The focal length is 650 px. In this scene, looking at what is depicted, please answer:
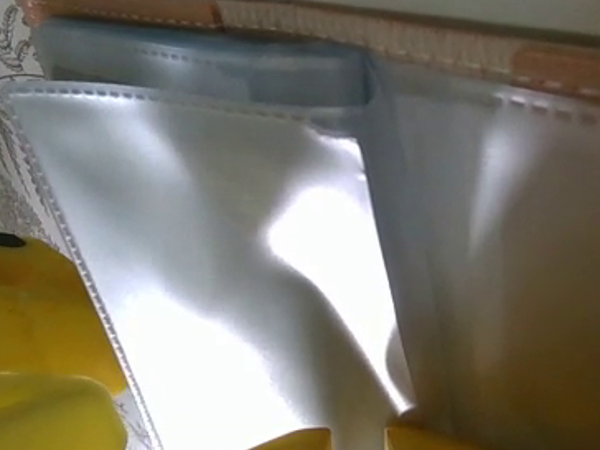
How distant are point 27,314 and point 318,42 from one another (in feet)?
0.27

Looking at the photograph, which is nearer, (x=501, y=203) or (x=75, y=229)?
(x=501, y=203)

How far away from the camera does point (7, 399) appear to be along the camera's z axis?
0.320 ft

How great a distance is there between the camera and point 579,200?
5.8cm

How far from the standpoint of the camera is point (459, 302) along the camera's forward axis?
7.7 centimetres

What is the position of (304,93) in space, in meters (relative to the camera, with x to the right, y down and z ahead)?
(0.001, -0.015, 0.075)

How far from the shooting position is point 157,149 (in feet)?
0.31

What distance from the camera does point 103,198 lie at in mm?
111

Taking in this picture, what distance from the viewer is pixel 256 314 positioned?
101 mm

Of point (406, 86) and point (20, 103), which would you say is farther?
point (20, 103)

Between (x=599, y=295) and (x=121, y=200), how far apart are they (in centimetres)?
7.6

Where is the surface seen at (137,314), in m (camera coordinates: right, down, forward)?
(-0.030, 0.017, 0.123)

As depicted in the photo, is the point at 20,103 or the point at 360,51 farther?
the point at 20,103

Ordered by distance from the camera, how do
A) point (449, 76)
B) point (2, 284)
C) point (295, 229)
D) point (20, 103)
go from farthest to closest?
point (2, 284)
point (20, 103)
point (295, 229)
point (449, 76)

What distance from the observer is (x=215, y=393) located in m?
0.12

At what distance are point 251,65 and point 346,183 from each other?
0.02 metres

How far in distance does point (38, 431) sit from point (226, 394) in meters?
0.03

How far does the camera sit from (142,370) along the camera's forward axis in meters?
0.13

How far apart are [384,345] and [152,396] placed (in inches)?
2.68

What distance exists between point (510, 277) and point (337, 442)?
4.8 centimetres

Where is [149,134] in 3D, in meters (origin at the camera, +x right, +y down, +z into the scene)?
(-0.021, -0.013, 0.094)

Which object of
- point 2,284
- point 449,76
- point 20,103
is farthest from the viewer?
point 2,284

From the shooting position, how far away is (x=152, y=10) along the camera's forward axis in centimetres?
9.9
